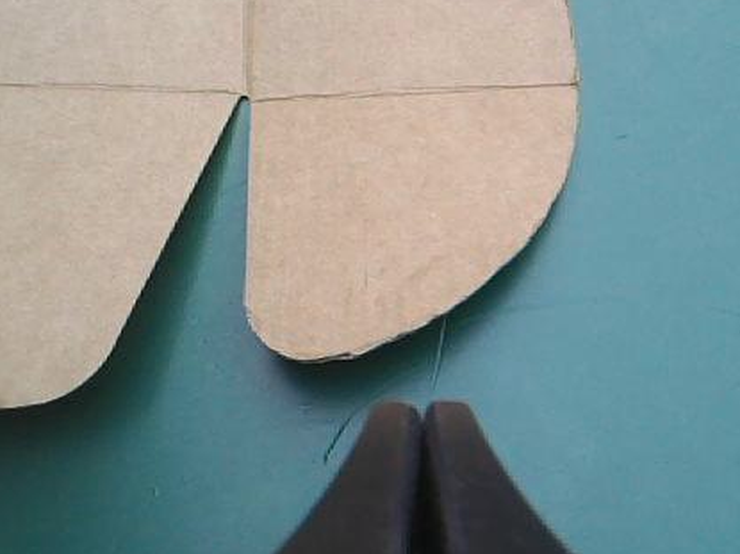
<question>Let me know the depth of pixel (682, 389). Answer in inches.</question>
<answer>It's roughly 8.3 inches from the lens.</answer>
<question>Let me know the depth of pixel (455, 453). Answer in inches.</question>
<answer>It's roughly 4.0 inches from the lens.</answer>
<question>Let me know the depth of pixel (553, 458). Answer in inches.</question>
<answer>It's roughly 8.2 inches from the lens.</answer>
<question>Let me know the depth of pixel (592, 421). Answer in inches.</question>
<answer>It's roughly 8.3 inches from the lens.</answer>
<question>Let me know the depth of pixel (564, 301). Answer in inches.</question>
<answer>It's roughly 8.7 inches from the lens.</answer>
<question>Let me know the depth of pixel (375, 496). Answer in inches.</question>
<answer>It's roughly 3.7 inches from the lens.</answer>
